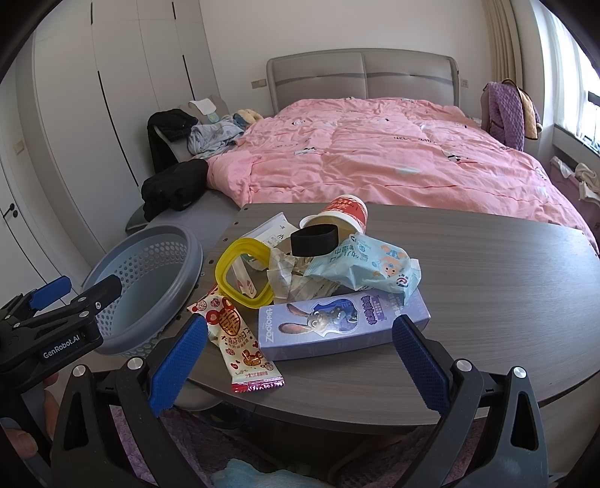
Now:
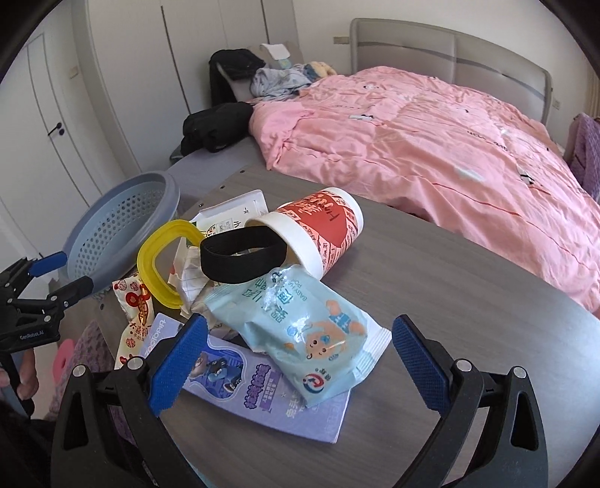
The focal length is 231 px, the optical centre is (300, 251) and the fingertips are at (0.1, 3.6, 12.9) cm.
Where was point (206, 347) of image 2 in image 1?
[320, 306]
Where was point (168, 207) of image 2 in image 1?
[197, 246]
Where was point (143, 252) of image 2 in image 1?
[218, 270]
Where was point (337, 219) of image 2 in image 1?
[358, 209]
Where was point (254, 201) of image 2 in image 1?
[284, 220]
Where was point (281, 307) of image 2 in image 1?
[363, 253]
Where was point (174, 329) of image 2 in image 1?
[283, 310]
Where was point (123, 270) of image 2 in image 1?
[177, 305]
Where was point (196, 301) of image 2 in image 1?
[292, 284]
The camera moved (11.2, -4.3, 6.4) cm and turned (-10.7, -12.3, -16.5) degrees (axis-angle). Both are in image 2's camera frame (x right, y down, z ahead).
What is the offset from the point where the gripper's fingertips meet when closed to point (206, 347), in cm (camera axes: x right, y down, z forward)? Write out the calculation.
In image 1: (320, 306)
Lens distortion: too large to triangulate
Estimated depth: about 13.4 cm
Right of the camera: about -6.2 cm
Down from the camera: about 6.3 cm
From the fingertips = (right, down, depth) - fingertips = (-6.2, 6.3, 13.4) - (0.1, 3.6, 12.9) = (-6.3, 2.7, 0.5) cm
Would the fingertips close on that exact spot? no
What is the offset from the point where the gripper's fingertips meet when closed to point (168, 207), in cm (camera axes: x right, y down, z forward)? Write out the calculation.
In image 1: (197, 246)
Lens distortion: too large to triangulate
Estimated depth: about 27.0 cm
Right of the camera: about -17.7 cm
Down from the camera: about -5.9 cm
From the fingertips = (right, down, depth) - fingertips = (-17.7, -5.9, 27.0) - (0.1, 3.6, 12.9) = (-17.8, -9.5, 14.1) cm
Would the fingertips close on that exact spot? no
